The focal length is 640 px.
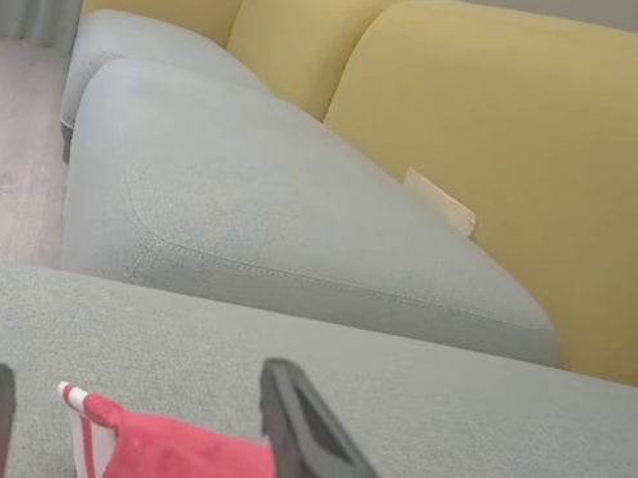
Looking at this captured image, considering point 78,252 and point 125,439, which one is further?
point 78,252

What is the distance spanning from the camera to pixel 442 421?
1.306 ft

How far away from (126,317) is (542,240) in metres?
0.74

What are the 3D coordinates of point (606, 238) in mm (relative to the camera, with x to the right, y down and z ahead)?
(342, 5, 912)

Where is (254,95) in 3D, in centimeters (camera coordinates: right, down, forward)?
(-15.4, -33.1, 154.0)

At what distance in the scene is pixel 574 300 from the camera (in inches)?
36.06

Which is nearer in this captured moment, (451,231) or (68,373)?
(68,373)

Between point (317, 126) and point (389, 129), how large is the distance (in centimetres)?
14.7

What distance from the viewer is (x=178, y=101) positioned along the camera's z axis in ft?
3.76

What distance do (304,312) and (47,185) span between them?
44.29 inches

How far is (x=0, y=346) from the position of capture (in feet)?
0.95

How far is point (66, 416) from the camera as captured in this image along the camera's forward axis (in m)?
0.26

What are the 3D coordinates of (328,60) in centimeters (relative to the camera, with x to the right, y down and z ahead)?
(1.1, -46.4, 181.0)

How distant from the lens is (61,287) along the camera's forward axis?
15.46 inches

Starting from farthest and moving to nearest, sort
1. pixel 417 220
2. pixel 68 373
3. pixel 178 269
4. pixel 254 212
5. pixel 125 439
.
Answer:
pixel 417 220, pixel 254 212, pixel 178 269, pixel 68 373, pixel 125 439

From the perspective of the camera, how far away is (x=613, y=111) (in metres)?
0.97

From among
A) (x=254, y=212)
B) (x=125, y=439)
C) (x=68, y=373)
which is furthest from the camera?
(x=254, y=212)

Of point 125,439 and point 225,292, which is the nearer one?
point 125,439

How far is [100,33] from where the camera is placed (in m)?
1.99

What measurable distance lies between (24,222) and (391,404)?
1.15 metres

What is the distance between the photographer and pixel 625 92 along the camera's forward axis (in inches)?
38.55

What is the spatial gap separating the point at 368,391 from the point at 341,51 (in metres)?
1.51

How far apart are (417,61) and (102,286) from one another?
1148mm
